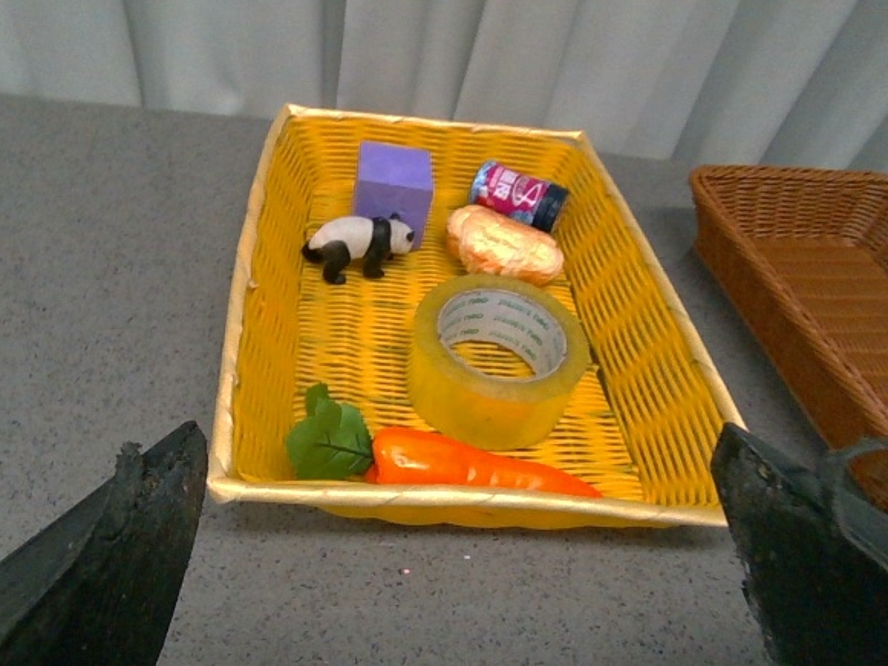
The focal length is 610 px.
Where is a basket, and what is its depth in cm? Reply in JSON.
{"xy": [651, 406], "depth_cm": 40.0}
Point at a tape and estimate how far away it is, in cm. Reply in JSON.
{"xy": [487, 411], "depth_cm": 35.5}
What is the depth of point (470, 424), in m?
0.367
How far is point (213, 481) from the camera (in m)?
0.268
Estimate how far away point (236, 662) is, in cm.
28.7
